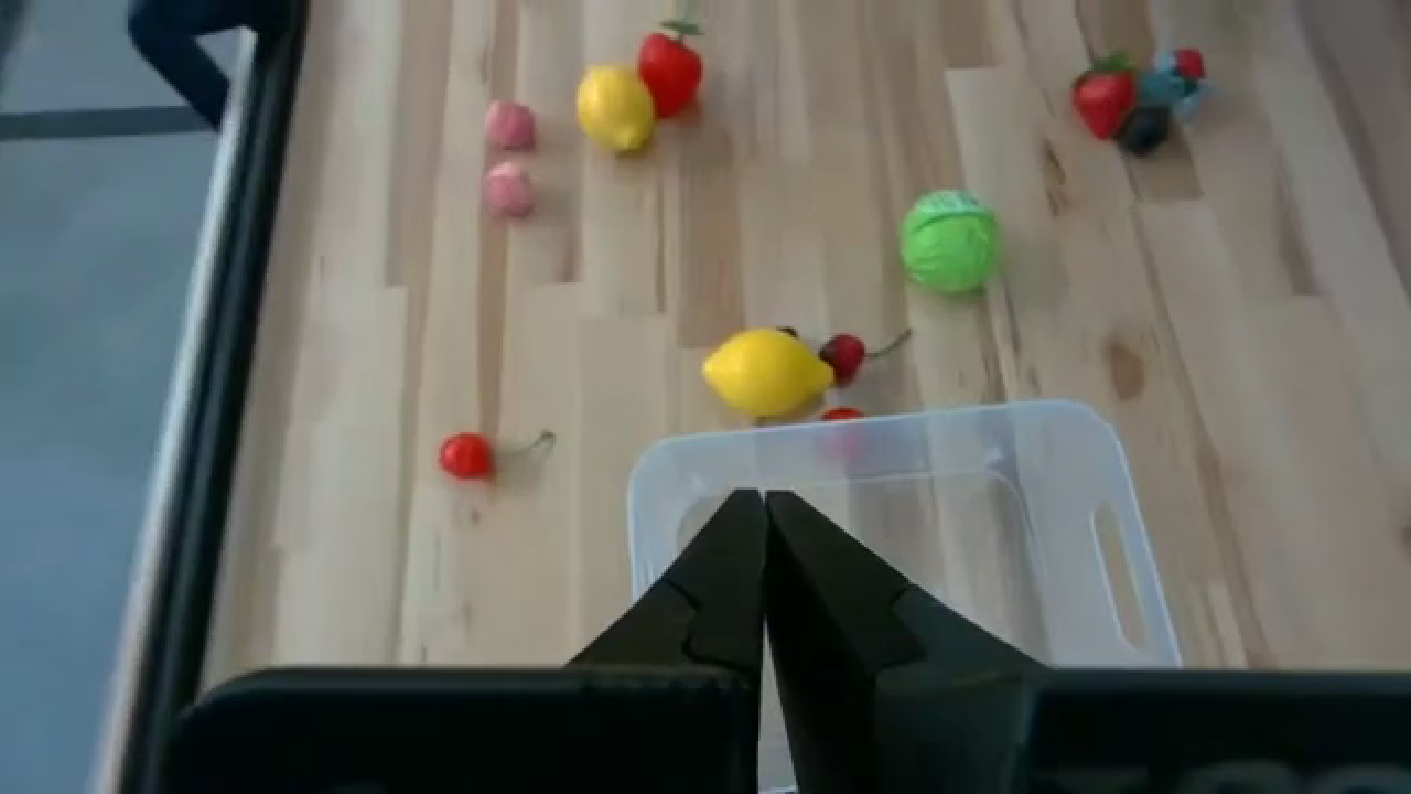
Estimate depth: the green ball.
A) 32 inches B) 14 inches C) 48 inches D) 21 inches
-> B) 14 inches
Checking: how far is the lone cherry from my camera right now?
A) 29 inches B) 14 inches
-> B) 14 inches
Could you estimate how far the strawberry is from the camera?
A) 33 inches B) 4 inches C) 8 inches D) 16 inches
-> D) 16 inches
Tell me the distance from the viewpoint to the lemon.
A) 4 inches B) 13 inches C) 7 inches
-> B) 13 inches
